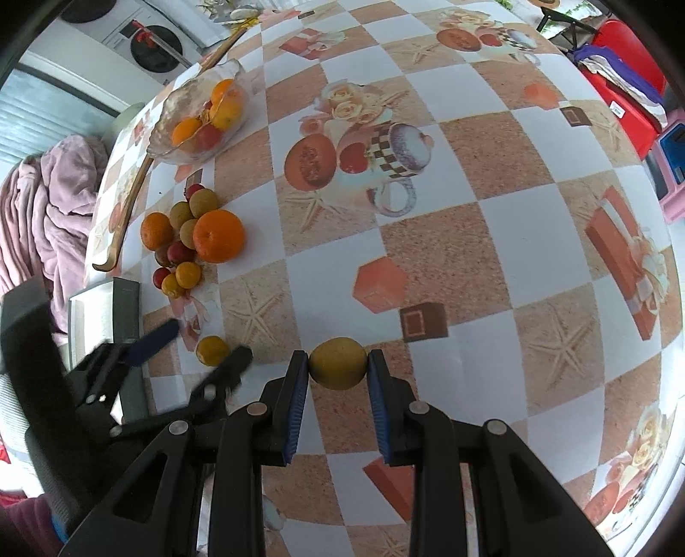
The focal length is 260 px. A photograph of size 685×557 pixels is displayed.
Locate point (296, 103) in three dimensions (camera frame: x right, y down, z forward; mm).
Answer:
(-36, -171, 191)

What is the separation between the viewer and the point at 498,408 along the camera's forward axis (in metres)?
0.118

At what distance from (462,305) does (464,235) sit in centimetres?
4.0

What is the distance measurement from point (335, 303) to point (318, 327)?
1.8cm

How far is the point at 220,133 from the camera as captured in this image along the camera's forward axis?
188mm

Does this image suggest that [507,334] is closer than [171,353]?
Yes

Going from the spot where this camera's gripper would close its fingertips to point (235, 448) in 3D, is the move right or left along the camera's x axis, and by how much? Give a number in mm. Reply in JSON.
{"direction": "left", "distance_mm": 28}

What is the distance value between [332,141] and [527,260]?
0.510 feet

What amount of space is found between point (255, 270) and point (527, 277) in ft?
0.577

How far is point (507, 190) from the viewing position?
5.04 inches

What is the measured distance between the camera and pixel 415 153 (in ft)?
0.494

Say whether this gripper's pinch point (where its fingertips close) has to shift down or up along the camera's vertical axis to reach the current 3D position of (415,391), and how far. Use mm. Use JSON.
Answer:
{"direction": "down", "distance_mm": 19}

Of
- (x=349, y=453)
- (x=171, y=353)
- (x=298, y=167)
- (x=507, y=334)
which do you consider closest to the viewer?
(x=507, y=334)

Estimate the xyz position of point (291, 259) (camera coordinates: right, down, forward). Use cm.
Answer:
(-2.9, -2.2, 17.1)

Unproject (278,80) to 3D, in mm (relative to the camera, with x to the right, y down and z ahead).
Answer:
(-60, -221, 204)

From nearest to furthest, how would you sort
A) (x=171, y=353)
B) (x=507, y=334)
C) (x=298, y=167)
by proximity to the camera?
(x=507, y=334), (x=298, y=167), (x=171, y=353)

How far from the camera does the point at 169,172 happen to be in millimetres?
245

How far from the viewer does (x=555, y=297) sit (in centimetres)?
11.3

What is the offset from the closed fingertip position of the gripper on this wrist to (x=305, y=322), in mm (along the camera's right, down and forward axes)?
(-20, -18, 34)

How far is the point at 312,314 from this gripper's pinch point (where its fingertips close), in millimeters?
43

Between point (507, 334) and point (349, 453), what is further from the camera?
point (349, 453)

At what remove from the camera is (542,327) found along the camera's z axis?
115mm

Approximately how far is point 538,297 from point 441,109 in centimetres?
14.5

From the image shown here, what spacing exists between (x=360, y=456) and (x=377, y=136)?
21.3 centimetres

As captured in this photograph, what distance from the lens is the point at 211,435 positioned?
69 millimetres

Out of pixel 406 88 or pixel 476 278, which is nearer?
pixel 476 278

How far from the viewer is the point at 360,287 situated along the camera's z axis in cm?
15.4
